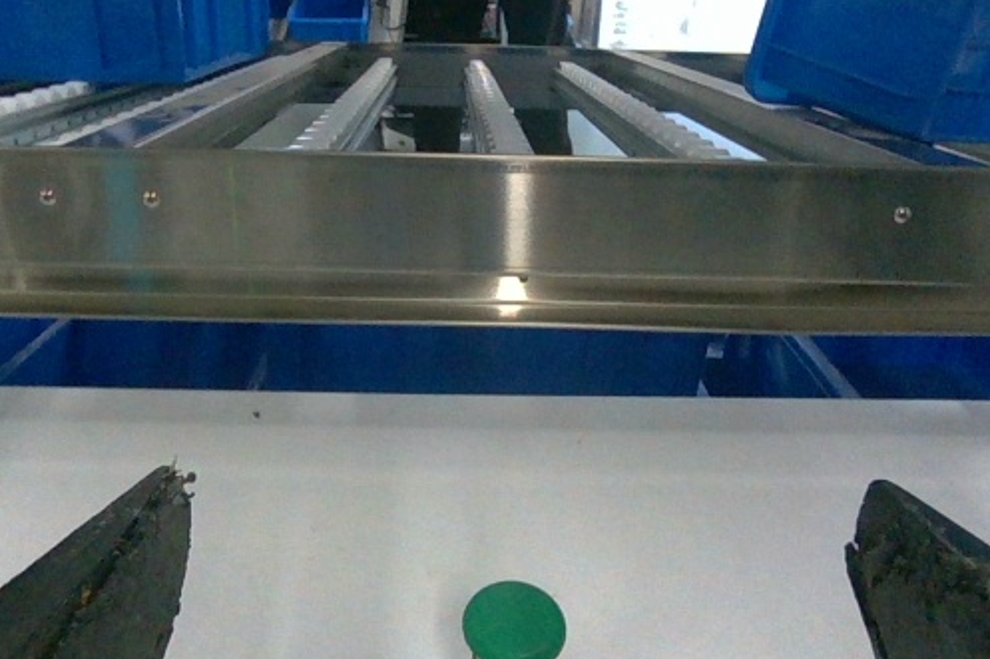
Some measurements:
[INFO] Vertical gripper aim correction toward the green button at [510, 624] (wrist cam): Down.
